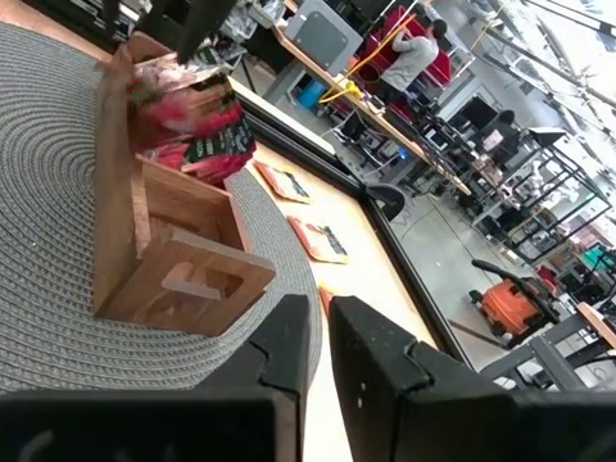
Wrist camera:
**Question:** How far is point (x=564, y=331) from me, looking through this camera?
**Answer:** 236.0 centimeters

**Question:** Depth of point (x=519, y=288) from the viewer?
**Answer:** 339.3 centimeters

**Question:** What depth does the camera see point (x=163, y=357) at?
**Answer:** 21.1 centimeters

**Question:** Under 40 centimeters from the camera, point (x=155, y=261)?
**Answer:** yes

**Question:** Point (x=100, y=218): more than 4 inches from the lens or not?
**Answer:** yes

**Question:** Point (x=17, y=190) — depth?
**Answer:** 21.5 centimeters

